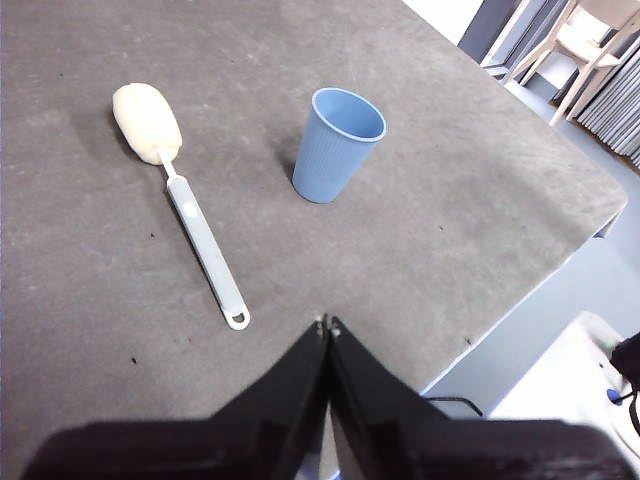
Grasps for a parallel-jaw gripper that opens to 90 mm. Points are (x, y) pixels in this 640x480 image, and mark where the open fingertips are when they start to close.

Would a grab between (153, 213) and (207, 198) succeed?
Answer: Yes

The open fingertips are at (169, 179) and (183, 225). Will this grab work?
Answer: No

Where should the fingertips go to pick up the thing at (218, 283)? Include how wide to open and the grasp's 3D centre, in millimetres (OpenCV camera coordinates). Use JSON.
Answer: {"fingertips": [[141, 187], [192, 177]], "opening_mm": 53, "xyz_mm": [-158, -58, 451]}

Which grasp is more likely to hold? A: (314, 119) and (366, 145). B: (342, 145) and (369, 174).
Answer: B

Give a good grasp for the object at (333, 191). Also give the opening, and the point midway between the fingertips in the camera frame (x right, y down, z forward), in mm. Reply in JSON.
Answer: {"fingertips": [[302, 112], [378, 151]], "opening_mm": 90, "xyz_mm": [14, -115, 481]}

